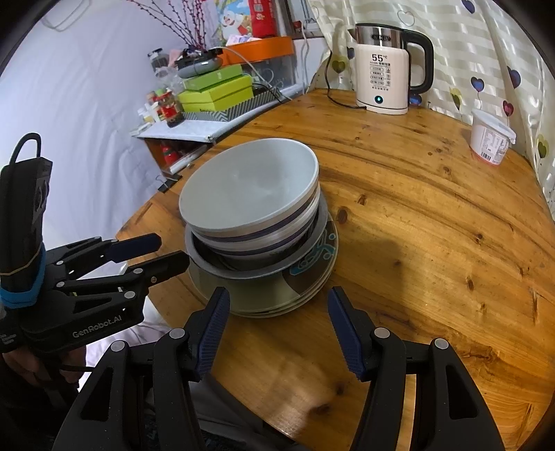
is the camera less than 100 mm away from the plates at (264, 298)
(a) No (b) Yes
(a)
Of the two, the spot at pixel (122, 310) and the white bowl at (250, 187), which is closest to the camera?
(a) the white bowl at (250, 187) (b) the spot at pixel (122, 310)
(b)
Could you figure out which of the spot at pixel (198, 328) and the spot at pixel (375, 176) is farther away?
(a) the spot at pixel (198, 328) (b) the spot at pixel (375, 176)
(b)
How far into the scene is the spot at pixel (391, 122), counting from the camera?
(a) 374 mm (b) 233 mm
(a)
Looking at this photo, what's the depth of the spot at pixel (254, 107)?
(a) 553 mm (b) 1029 mm
(a)
